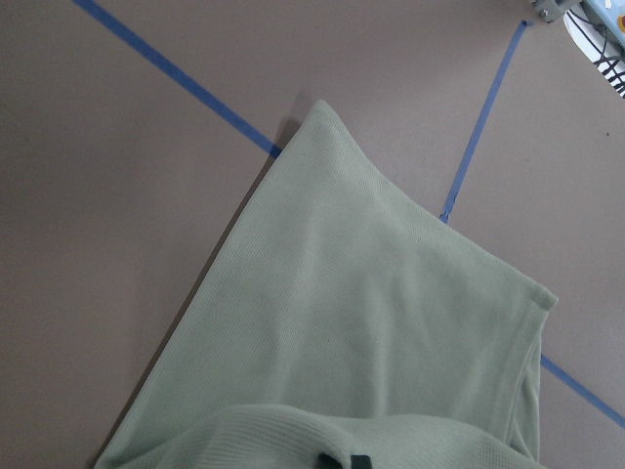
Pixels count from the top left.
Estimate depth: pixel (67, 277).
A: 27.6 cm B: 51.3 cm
A
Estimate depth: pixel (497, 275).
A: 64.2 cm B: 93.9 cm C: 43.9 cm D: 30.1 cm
C
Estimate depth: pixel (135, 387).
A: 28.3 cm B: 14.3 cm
A
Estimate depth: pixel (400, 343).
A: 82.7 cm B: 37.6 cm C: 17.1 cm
B
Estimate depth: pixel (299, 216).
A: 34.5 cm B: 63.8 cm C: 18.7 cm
A
